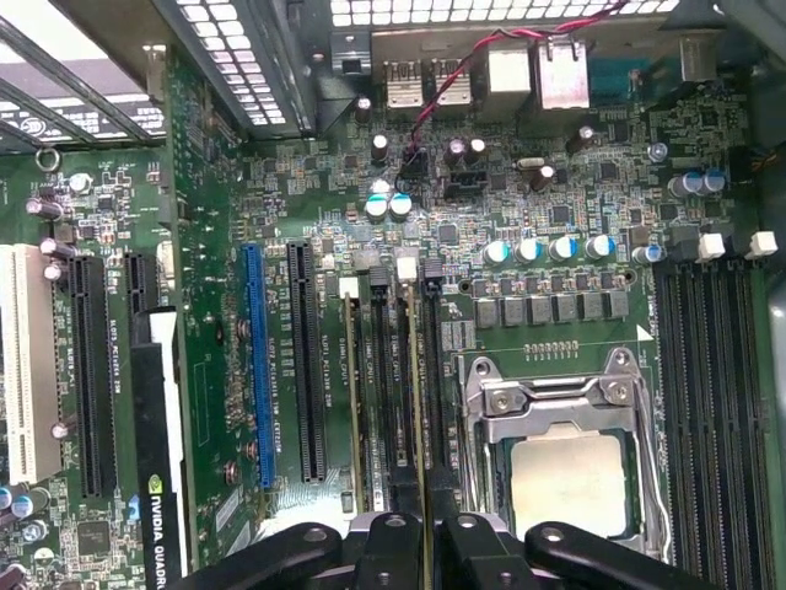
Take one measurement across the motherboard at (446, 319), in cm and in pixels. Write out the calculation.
Real size ≈ 28.4 cm
Edge pixels: (45, 321), (766, 318)
Size in the image = √((766 - 45)² + (321 - 318)²) = 721 px
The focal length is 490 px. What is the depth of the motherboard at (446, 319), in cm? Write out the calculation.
Depth = focal length · real size / size in the image = 490 · 28.4 / 721 = 19.3 cm
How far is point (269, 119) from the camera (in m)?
0.17
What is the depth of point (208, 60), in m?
0.13
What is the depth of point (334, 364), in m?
0.19
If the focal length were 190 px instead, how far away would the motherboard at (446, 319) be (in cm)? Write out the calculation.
Depth = focal length · real size / size in the image = 190 · 28.4 / 721 = 7.5 cm
